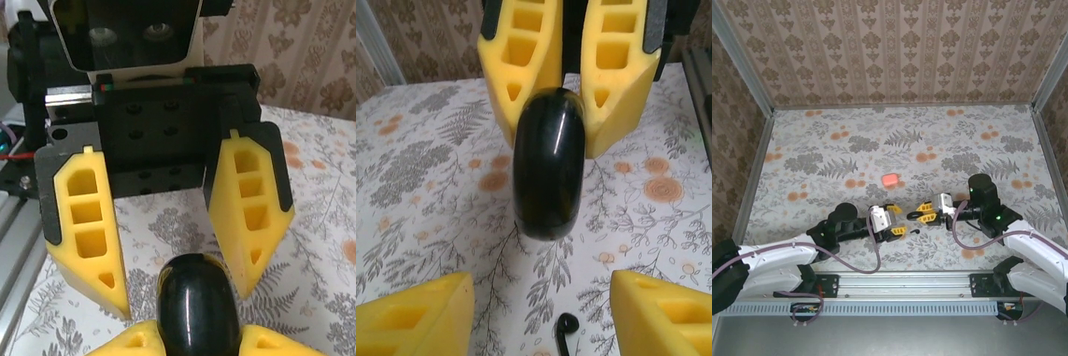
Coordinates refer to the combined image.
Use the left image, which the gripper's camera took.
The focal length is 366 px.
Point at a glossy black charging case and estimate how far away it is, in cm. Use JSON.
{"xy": [196, 329], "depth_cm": 8.0}
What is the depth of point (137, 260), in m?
0.34
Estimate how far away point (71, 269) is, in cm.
13.0
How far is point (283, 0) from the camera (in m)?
0.62
